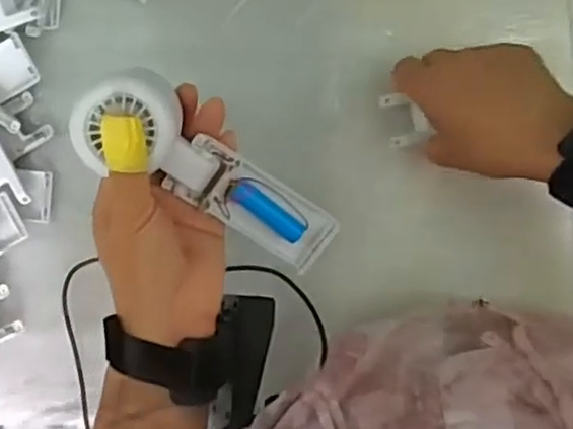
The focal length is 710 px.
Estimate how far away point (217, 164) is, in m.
0.384
